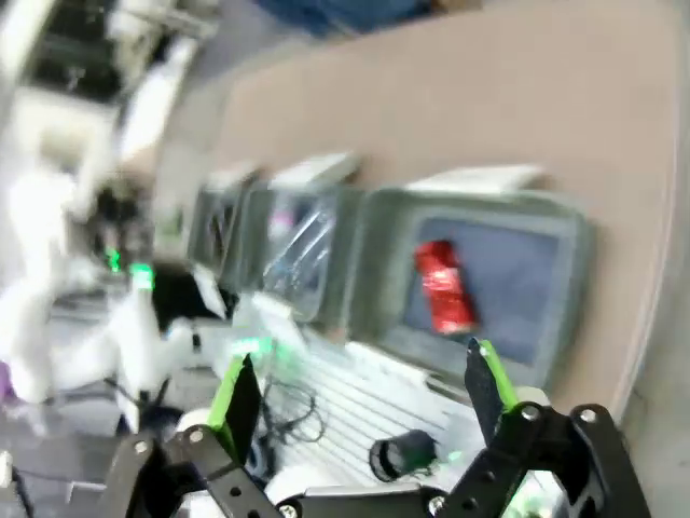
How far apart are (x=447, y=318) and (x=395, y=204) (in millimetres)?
171

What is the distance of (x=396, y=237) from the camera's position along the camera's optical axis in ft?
1.772

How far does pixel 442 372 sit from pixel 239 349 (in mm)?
699

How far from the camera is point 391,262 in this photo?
0.546m

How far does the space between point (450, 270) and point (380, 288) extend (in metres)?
0.110

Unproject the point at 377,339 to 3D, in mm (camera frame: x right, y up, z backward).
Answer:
(56, -97, -548)

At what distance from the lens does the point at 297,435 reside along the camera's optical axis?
0.895m

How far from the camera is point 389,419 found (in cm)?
68.5

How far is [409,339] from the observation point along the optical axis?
0.537 meters

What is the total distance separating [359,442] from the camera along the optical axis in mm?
742

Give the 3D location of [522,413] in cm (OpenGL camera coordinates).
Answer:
(5.0, -3.9, -9.4)

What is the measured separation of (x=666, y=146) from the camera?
1.033 ft

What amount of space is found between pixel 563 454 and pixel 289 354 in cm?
89.1

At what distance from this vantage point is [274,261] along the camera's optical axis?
2.539 feet

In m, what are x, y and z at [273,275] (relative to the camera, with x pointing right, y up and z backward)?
(-0.129, -0.010, -0.773)

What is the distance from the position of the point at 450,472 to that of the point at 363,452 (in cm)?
20.6

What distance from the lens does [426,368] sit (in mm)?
496

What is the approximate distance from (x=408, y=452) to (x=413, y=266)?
0.302 m
